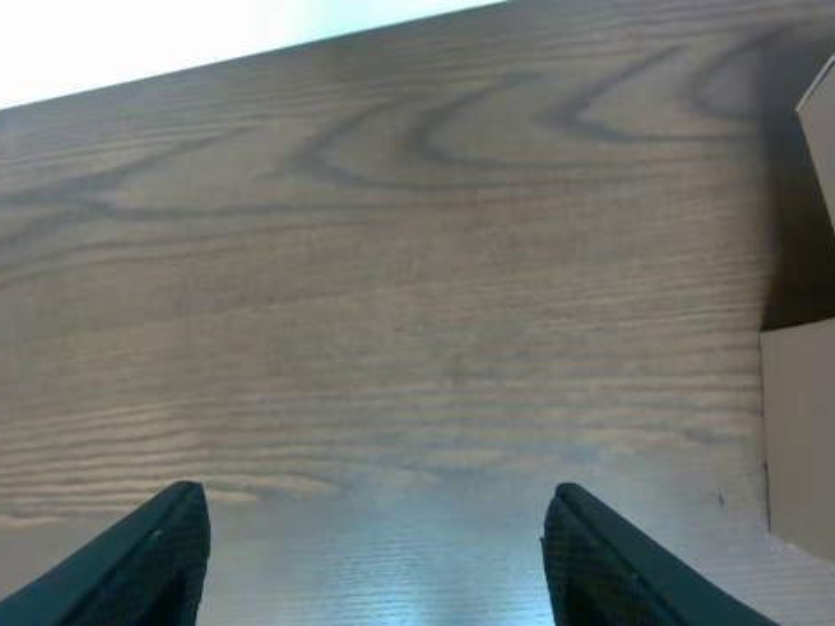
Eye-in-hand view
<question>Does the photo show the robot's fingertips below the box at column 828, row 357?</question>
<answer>yes</answer>
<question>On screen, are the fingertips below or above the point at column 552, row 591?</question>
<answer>above</answer>
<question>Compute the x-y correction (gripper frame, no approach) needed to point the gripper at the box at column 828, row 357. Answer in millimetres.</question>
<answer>right by 253mm and down by 85mm</answer>
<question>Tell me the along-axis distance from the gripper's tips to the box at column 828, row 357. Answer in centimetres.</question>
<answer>19.6cm</answer>
